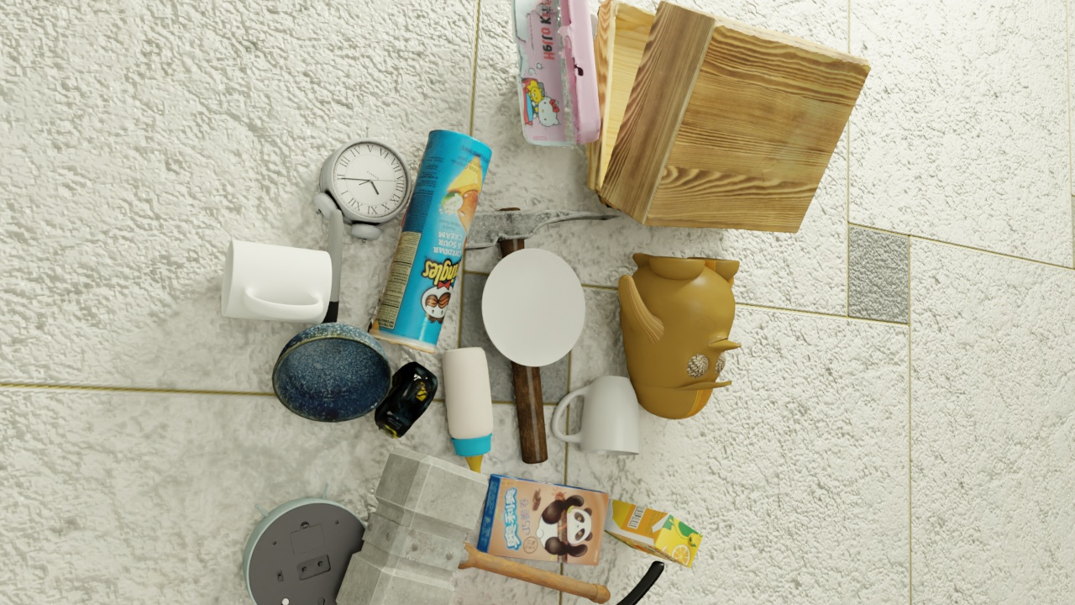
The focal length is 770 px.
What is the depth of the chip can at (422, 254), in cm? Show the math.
Edges: (467, 136), (400, 345)
Real size across the line of sight ≈ 23.3 cm
Size in the image = sqrt((467 - 400)^2 + (345 - 136)^2) = 219 px
Distance = focal length * real size / size in the image = 770 * 23.3 / 219 = 81.9 cm
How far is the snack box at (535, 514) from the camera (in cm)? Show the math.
Edges: (482, 513), (603, 532)
Real size across the line of sight ≈ 14.3 cm
Size in the image = sqrt((603 - 482)^2 + (532 - 513)^2) = 122 px
Distance = focal length * real size / size in the image = 770 * 14.3 / 122 = 90.3 cm
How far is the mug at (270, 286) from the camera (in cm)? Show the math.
Edges: (222, 281), (331, 281)
Real size across the line of sight ≈ 10.4 cm
Size in the image = 331 - 222 = 109 px
Distance = focal length * real size / size in the image = 770 * 10.4 / 109 = 73.5 cm
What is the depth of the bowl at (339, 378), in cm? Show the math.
Edges: (271, 374), (391, 374)
Real size across the line of sight ≈ 12.0 cm
Size in the image = 391 - 271 = 120 px
Distance = focal length * real size / size in the image = 770 * 12.0 / 120 = 77.0 cm
